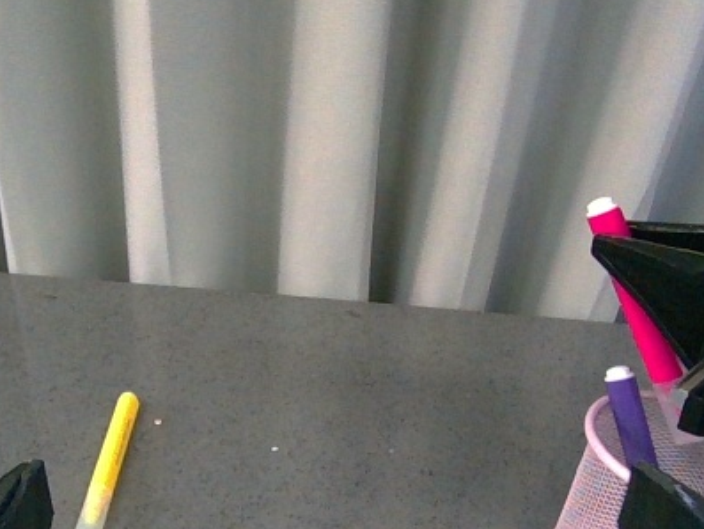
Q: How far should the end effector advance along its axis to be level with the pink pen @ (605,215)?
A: The pink pen @ (605,215) is 0.223 m ahead.
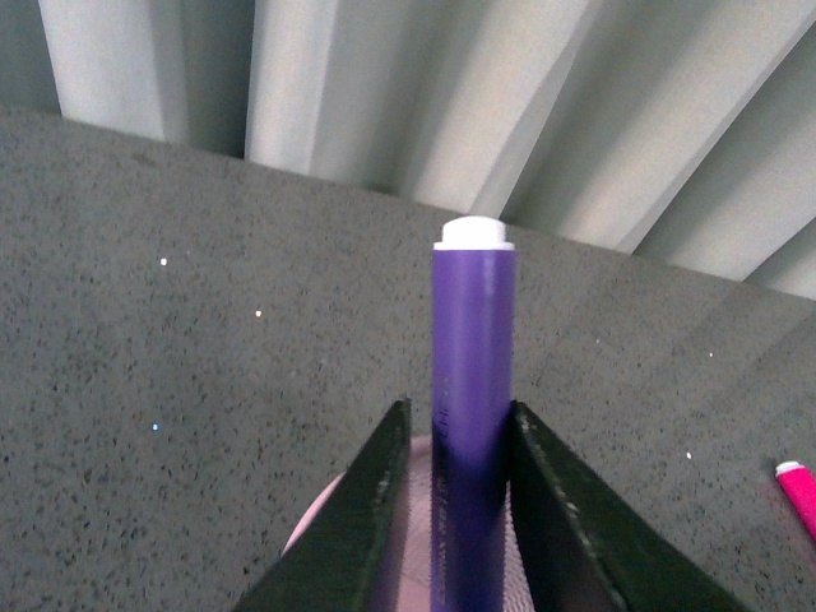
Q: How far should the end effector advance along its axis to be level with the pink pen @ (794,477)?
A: The pink pen @ (794,477) is 0.128 m ahead.
